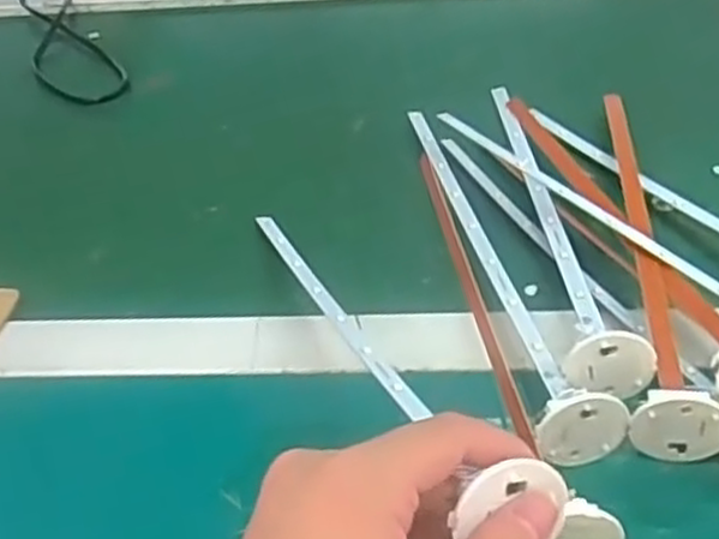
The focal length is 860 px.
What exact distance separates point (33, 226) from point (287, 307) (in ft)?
0.627

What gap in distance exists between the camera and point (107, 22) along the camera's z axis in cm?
74.7

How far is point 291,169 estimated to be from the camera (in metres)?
0.563

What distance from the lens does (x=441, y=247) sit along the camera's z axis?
0.496 metres

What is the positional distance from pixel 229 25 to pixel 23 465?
45.0 cm

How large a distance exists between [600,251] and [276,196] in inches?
7.71

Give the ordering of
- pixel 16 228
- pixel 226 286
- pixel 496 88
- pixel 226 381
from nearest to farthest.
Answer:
pixel 226 381
pixel 226 286
pixel 16 228
pixel 496 88

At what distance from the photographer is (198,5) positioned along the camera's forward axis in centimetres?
76.3

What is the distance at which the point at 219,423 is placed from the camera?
1.321ft

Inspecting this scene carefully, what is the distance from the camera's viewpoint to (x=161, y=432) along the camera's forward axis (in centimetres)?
40.0

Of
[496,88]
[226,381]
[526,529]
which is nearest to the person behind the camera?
[526,529]

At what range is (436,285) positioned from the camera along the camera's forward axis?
47.4cm

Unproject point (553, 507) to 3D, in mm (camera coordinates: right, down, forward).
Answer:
(58, 72, 268)

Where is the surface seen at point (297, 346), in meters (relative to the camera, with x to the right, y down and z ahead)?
(-0.032, 0.039, 0.436)

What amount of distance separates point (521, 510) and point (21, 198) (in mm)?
416

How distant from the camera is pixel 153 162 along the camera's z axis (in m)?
0.584

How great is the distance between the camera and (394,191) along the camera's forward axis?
1.763 feet

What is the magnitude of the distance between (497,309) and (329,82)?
0.279 meters

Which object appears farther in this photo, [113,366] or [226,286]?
[226,286]

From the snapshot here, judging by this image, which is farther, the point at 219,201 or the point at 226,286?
the point at 219,201

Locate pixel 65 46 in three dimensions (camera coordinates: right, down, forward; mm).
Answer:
(-248, -188, 708)

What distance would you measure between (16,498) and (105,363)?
0.281 ft

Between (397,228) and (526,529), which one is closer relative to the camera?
(526,529)
